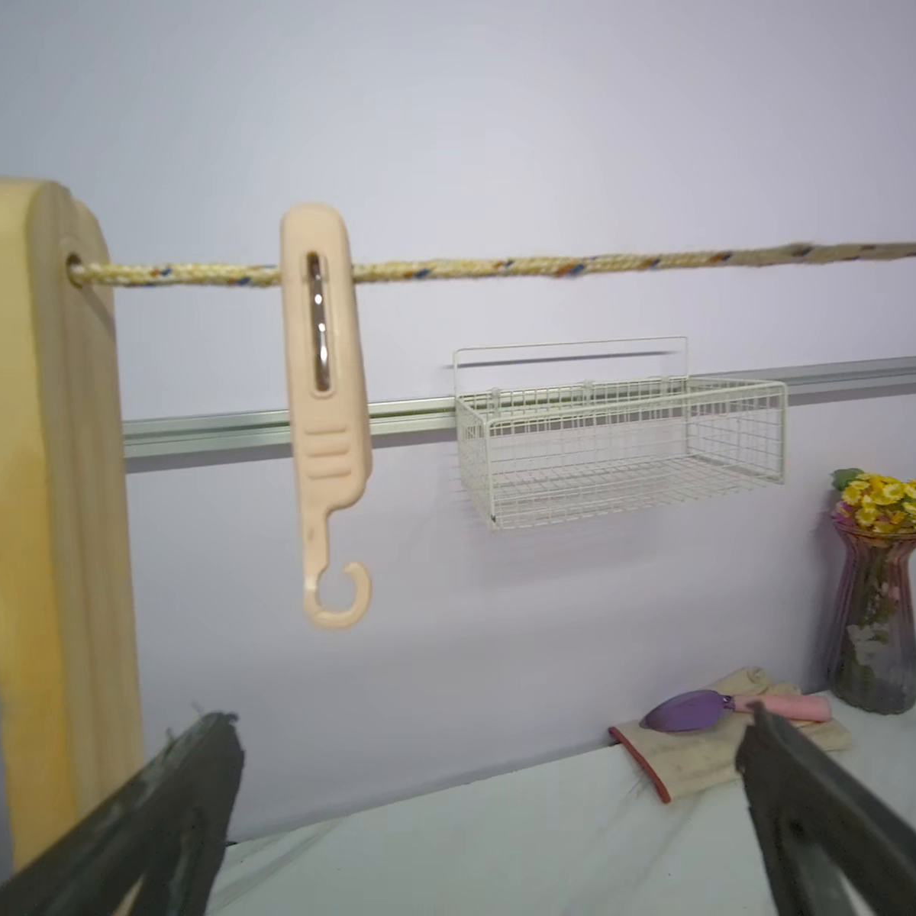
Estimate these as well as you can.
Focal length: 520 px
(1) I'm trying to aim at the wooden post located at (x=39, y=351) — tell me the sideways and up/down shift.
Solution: left 8.5 centimeters, up 6.0 centimeters
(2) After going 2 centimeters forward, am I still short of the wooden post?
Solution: yes
